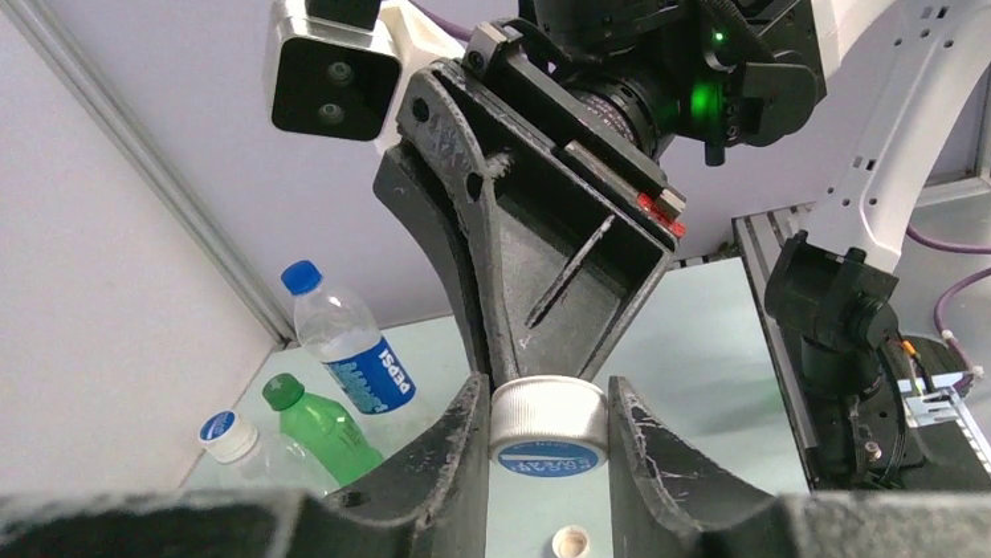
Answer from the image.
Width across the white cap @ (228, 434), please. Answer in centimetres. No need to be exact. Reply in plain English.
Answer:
The physical width of the white cap @ (228, 434) comes out to 3 centimeters.
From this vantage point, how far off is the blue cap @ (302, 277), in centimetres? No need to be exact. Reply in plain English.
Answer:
The range from the camera to the blue cap @ (302, 277) is 49 centimeters.
